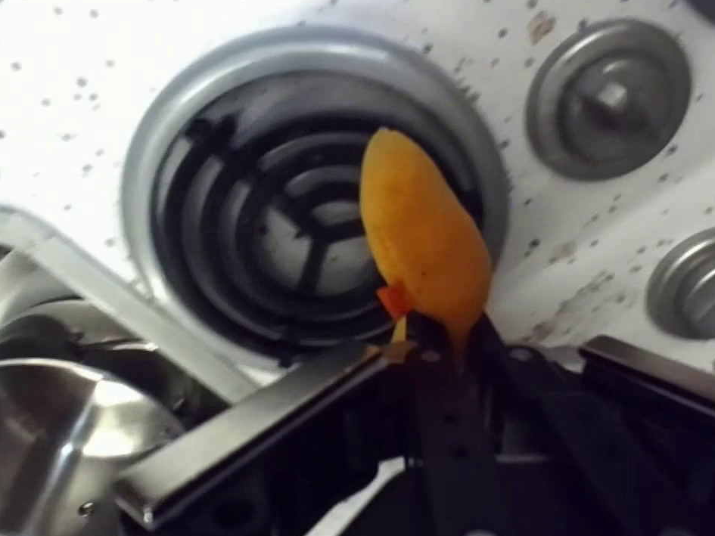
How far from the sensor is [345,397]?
11.0 cm

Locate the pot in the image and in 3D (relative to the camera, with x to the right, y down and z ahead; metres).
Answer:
(36, 444), at (-0.167, 0.092, 0.291)

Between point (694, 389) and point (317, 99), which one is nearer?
point (694, 389)

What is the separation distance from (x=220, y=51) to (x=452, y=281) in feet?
0.331

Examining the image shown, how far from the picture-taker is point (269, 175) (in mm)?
186

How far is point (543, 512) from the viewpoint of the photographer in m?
0.084

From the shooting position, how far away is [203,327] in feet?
0.696

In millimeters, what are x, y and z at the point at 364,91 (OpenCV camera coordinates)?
(2, -55, 174)

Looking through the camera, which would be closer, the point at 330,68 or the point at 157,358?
the point at 330,68

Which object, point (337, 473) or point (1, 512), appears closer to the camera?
point (337, 473)

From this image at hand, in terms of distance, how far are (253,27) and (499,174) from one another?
0.299 ft

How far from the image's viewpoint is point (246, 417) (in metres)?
0.103

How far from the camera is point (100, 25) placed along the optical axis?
169 millimetres

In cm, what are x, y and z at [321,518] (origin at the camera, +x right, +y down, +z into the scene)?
(-0.7, 4.9, 10.9)

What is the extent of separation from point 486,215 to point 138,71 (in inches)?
4.80

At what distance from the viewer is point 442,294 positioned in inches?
5.73

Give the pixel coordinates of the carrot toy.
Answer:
(424, 230)

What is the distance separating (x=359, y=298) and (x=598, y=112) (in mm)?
104

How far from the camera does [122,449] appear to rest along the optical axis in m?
0.294
